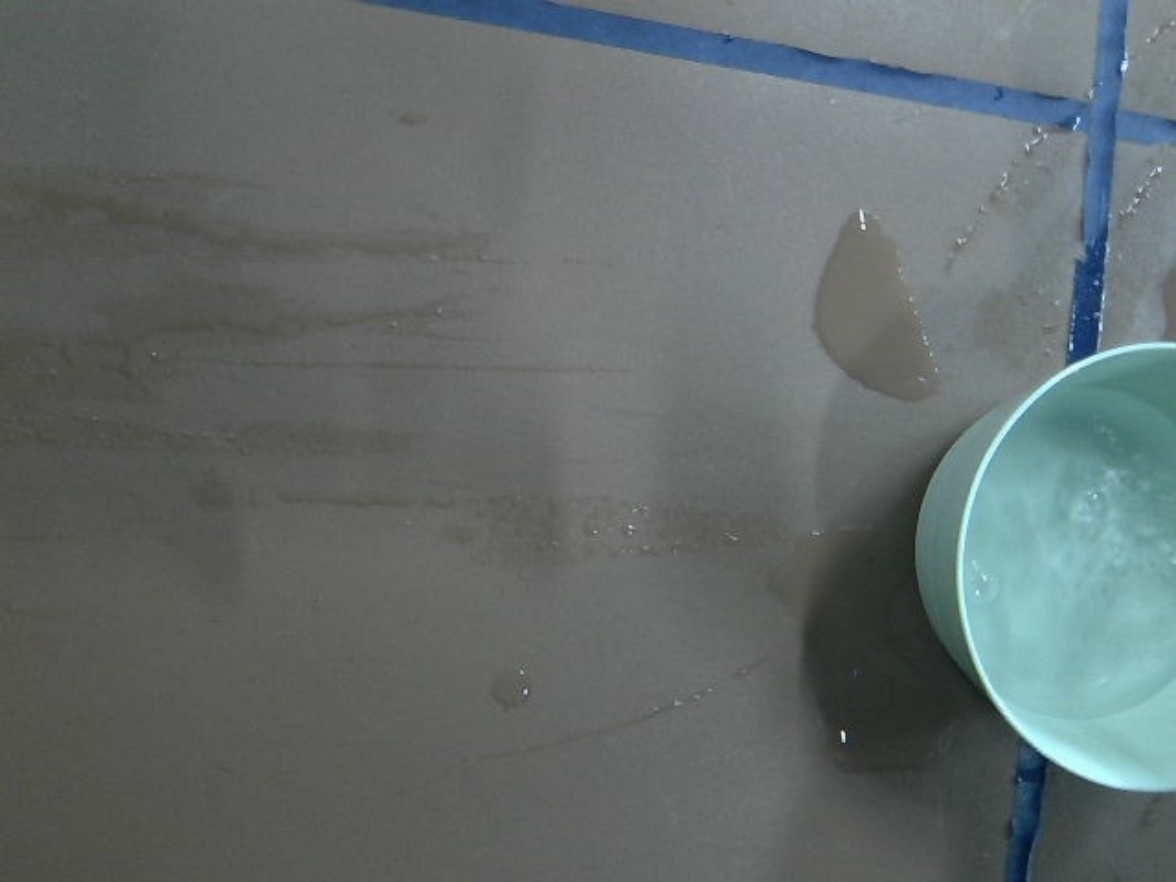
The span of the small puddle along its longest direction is 5.3 centimetres.
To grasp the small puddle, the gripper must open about 3.3 centimetres.
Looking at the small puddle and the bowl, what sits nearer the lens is the bowl.
